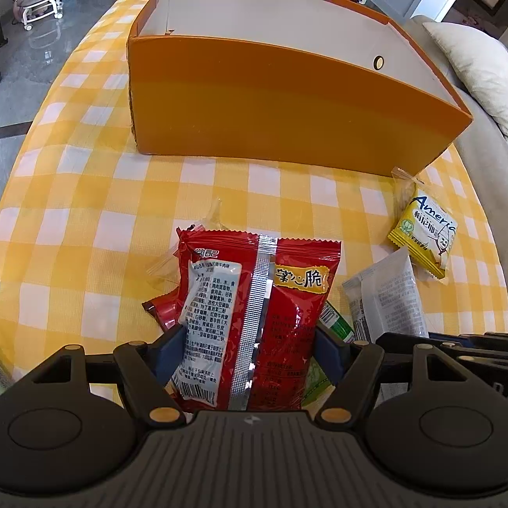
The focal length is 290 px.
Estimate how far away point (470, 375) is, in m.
0.06
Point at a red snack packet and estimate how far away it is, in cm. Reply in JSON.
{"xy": [251, 297], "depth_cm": 13.5}
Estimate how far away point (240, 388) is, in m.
0.13
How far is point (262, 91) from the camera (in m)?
0.17
